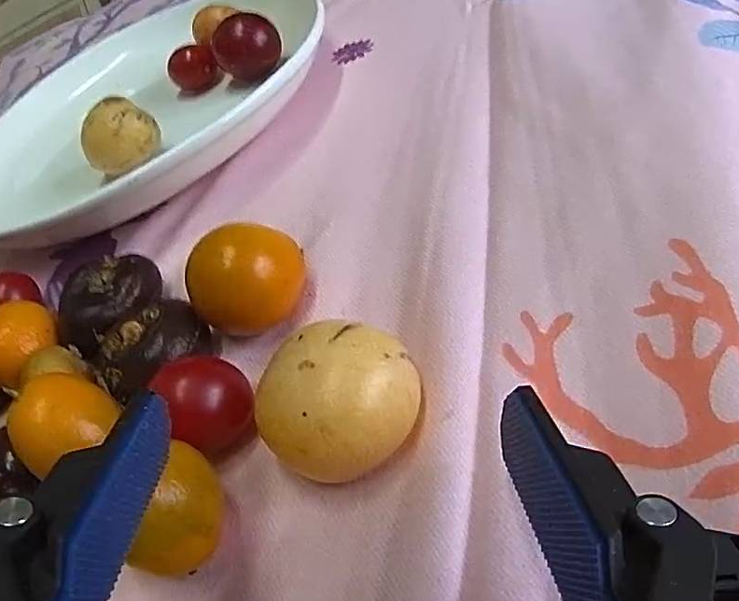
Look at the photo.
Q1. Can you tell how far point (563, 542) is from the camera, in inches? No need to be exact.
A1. ~3 in

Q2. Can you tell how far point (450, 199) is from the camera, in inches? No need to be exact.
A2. ~8 in

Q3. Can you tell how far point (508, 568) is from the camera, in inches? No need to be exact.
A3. ~5 in

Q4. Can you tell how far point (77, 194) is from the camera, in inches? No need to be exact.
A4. ~11 in

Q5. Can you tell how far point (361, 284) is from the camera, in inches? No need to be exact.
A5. ~8 in

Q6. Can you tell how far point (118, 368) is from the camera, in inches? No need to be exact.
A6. ~7 in

